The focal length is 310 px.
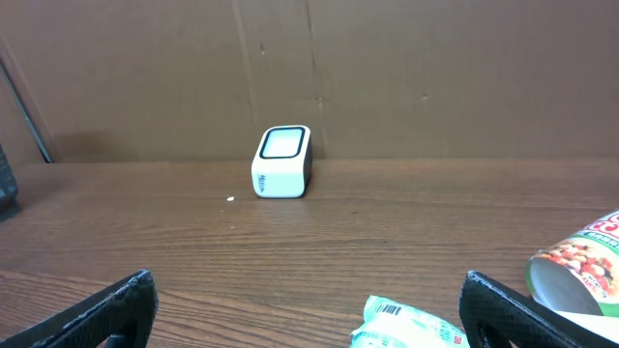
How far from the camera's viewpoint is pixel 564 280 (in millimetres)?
242

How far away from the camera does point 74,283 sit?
0.40 meters

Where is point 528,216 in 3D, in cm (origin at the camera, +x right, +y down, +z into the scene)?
(28.8, 5.6, 40.3)

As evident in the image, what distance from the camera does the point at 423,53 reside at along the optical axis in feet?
1.73

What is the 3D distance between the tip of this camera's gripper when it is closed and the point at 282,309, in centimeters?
25.1

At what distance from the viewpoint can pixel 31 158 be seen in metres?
0.92

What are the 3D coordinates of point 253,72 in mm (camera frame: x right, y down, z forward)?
(-105, -199, 624)

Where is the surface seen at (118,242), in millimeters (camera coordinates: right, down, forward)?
(-285, 105, 472)

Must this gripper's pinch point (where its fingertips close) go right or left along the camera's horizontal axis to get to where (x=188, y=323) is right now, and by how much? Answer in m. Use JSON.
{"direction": "left", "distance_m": 0.121}

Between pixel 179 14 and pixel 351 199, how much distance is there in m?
0.49

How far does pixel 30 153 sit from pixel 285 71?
84.4cm

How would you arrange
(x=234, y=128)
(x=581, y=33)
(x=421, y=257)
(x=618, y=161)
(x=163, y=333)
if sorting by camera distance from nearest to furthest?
(x=163, y=333) → (x=421, y=257) → (x=581, y=33) → (x=618, y=161) → (x=234, y=128)

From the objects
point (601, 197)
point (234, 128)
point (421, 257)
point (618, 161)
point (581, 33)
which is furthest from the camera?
point (234, 128)

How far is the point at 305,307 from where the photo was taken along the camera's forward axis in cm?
32.0

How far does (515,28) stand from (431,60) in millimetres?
125

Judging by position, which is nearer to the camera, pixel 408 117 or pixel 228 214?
pixel 228 214

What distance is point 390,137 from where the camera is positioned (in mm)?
605

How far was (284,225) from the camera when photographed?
0.46 metres

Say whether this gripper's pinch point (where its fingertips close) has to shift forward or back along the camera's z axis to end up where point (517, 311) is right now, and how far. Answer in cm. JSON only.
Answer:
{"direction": "back", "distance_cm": 2.6}

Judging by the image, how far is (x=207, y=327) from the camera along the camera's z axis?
0.31 metres

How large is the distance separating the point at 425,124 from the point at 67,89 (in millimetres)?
850

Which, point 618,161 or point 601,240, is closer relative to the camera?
point 601,240

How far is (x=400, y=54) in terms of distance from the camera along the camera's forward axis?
53.6cm

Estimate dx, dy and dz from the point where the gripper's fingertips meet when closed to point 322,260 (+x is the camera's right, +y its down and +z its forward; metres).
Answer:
(0.019, 0.071, 0.284)

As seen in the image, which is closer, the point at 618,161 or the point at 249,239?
the point at 249,239

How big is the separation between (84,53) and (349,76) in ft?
2.01

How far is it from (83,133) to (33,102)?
15.7 centimetres
